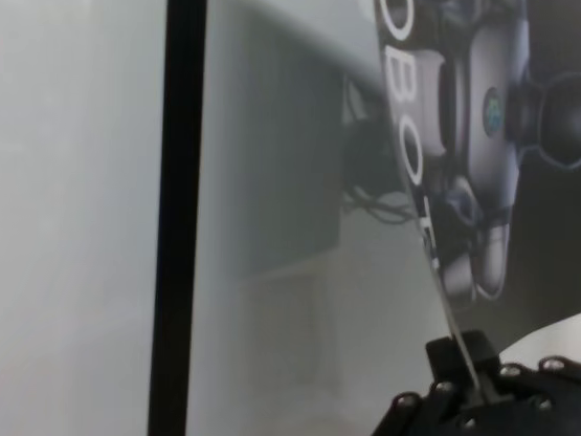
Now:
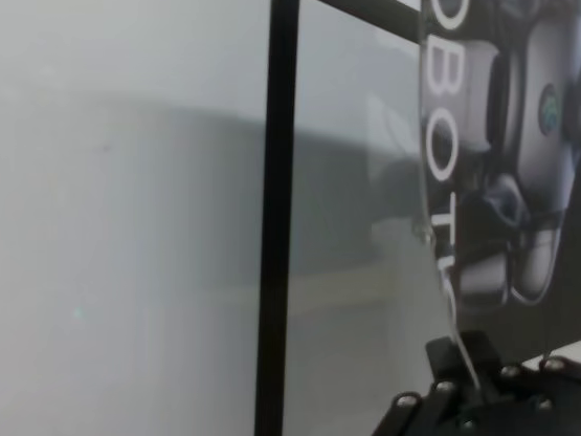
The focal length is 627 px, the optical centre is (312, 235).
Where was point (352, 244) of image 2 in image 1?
[272, 218]
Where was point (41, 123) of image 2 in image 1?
out of view
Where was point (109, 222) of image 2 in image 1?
out of view
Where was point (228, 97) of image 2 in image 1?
[106, 15]
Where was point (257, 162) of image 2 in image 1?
[147, 106]
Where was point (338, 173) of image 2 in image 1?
[256, 129]
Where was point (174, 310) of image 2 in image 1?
[26, 300]
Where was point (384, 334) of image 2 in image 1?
[309, 327]
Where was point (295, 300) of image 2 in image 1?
[199, 286]
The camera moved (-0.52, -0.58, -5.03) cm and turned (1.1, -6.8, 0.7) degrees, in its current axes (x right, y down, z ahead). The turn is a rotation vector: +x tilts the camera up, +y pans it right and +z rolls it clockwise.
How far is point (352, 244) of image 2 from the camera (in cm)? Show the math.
Match in image 1: (272, 218)
Lens distortion: small
With the camera's turn undone = (272, 218) rotated by (-1.1, 6.8, -0.7) degrees = (346, 230)
Parallax in y = 230 − 244 = -14 px
Pixels from centre = 230 − 235 = -5 px
Depth = (focal length × move down − pixels from centre × move ahead) / parallax = (627 × (-0.58) − (-5) × (-5.03)) / (-14) = (-363.66 − 25.15) / (-14) = -388.81 / (-14) = 27.8 cm
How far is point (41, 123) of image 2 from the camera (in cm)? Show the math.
Match in image 1: out of view, so can't triangulate
Depth by eye ≈ 18.6 cm
